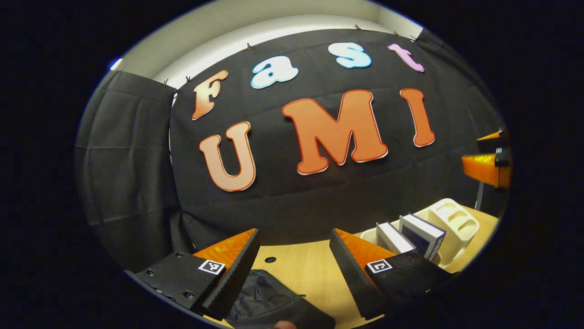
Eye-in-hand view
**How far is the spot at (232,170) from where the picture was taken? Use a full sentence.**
Measured from the camera, the spot at (232,170) is 65 cm away.

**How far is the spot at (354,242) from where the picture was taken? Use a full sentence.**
Measured from the camera, the spot at (354,242) is 11 cm away.

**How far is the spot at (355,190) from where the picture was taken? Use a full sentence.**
Measured from the camera, the spot at (355,190) is 57 cm away.

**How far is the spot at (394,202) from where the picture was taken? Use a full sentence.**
Measured from the camera, the spot at (394,202) is 56 cm away.

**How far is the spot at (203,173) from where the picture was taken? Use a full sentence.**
Measured from the camera, the spot at (203,173) is 70 cm away.

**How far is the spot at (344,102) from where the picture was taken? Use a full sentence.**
Measured from the camera, the spot at (344,102) is 51 cm away.

